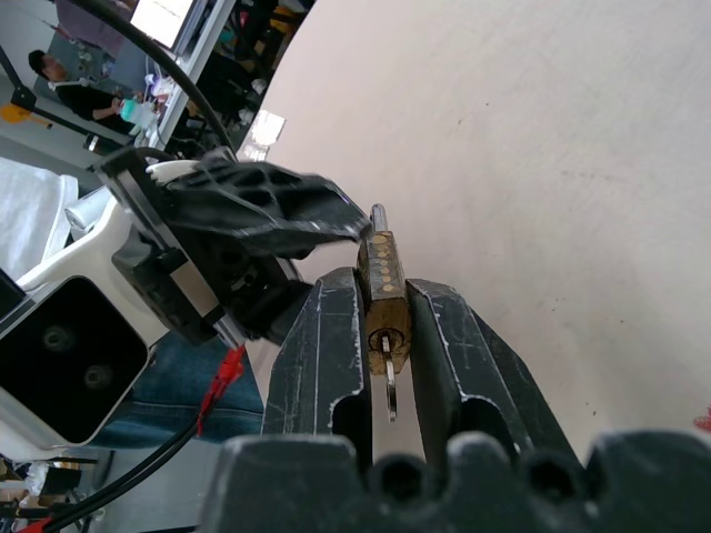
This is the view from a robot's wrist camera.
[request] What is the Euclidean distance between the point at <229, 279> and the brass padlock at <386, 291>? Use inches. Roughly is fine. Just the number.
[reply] 4
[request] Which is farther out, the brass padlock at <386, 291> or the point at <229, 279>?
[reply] point at <229, 279>
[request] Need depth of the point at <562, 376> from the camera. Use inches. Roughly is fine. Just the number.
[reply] 5
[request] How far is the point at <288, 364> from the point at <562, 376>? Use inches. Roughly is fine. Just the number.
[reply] 4
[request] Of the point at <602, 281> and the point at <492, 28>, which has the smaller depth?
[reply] point at <602, 281>
